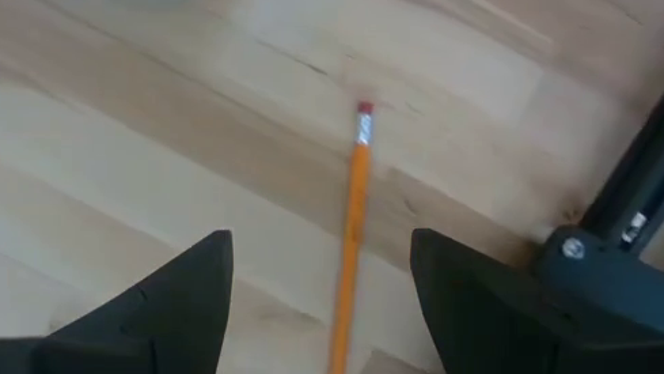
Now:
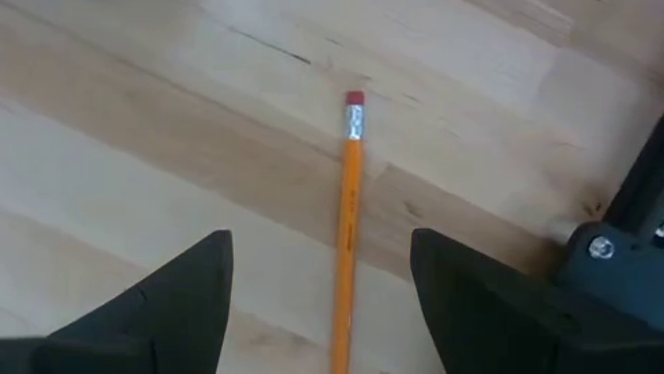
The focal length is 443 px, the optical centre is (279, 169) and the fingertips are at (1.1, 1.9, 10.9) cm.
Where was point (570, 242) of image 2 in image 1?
[547, 242]
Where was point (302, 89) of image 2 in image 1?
[318, 96]
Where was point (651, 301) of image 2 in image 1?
[614, 297]
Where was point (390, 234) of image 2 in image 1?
[391, 229]
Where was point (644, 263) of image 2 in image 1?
[611, 264]
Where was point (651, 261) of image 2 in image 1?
[617, 263]
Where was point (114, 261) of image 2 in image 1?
[144, 238]
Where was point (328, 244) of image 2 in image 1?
[335, 234]
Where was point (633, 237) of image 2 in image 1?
[601, 240]
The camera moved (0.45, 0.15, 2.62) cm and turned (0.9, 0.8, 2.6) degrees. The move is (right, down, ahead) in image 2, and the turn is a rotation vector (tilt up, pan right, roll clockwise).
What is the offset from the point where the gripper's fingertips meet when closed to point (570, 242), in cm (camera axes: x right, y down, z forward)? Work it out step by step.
In image 1: (547, 242)
Lens distortion: small
With the camera's turn undone = (547, 242) rotated by (-0.9, -0.8, -2.6) degrees = (542, 236)
Shift in x = 542 - 570 = -28 px
Pixels from centre = 542 - 279 = 263 px
Depth = (focal length × move right - pixels from centre × move ahead) / shift = (443 × 0.45 - 263 × 2.62) / (-28) = (199.35 - 689.06) / (-28) = -489.71 / (-28) = 17.5 cm
Right of the camera ≈ 11.7 cm
Down from the camera ≈ 2.9 cm
Offset = (right, down, depth) - fingertips = (11.7, 2.9, 17.5) - (1.1, 1.9, 10.9) = (10.6, 1.0, 6.6) cm
Between the fingers? no
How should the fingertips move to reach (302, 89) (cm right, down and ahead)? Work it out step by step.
In image 1: (318, 96)
Lens distortion: small
With the camera's turn undone = (318, 96) rotated by (-0.9, -0.8, -2.6) degrees = (309, 102)
Shift in y = 102 - 89 = 13 px
Pixels from centre = 102 - 169 = -67 px
Depth = (focal length × move down - pixels from centre × move ahead) / shift = (443 × 0.15 - (-67) × 2.62) / 13 = (66.45 - (-175.54)) / 13 = 241.99 / 13 = 18.6 cm
Right of the camera = (x - centre x) × depth / focal length = (302 - 279) × 18.6 / 443 = 1.0 cm
Down from the camera = (y - centre y) × depth / focal length = (89 - 169) × 18.6 / 443 = -3.4 cm
Offset = (right, down, depth) - fingertips = (1.0, -3.4, 18.6) - (1.1, 1.9, 10.9) = (-0.1, -5.3, 7.7) cm
Between the fingers? no
